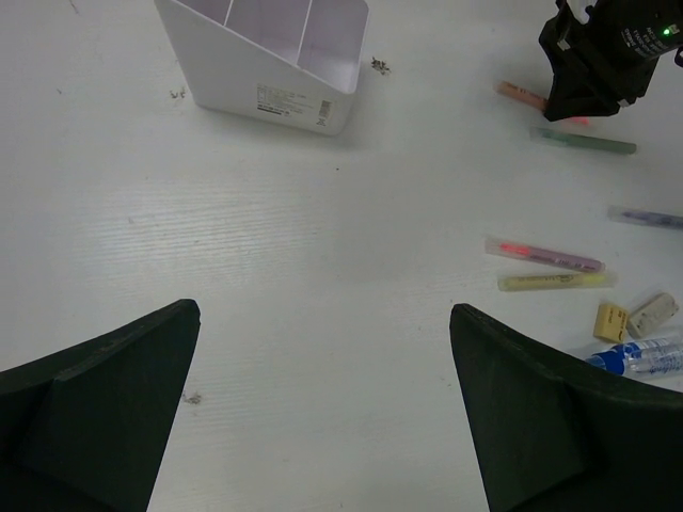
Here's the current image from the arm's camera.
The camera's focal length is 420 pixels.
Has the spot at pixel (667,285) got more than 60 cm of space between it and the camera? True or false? false
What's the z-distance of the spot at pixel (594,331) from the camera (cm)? 38.5
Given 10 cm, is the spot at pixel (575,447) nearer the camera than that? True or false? true
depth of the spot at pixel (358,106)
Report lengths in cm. 40.5
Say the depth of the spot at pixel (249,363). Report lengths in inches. 13.5
